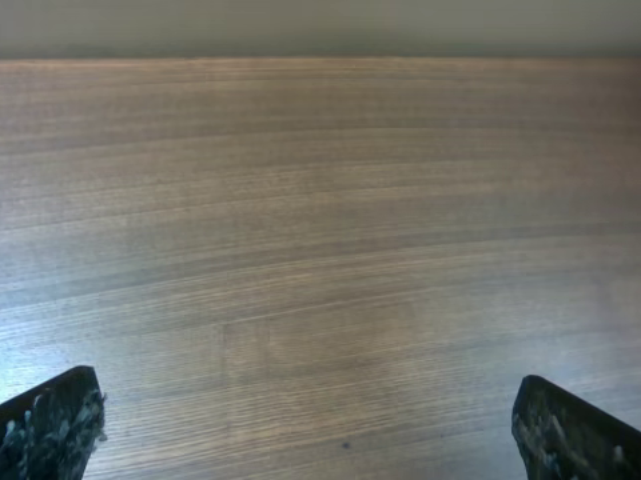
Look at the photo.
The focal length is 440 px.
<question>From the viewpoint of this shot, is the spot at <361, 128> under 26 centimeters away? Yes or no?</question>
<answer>No</answer>
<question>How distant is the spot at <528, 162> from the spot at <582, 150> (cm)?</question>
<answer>About 7.8 centimeters</answer>
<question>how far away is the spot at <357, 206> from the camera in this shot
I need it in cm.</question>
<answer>About 42.4 centimeters</answer>
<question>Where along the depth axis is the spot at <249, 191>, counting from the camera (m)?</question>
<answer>About 0.410 meters</answer>
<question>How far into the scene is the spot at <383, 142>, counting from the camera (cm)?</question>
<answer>About 45.6 centimeters</answer>
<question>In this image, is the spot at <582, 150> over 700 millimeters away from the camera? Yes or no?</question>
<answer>No</answer>
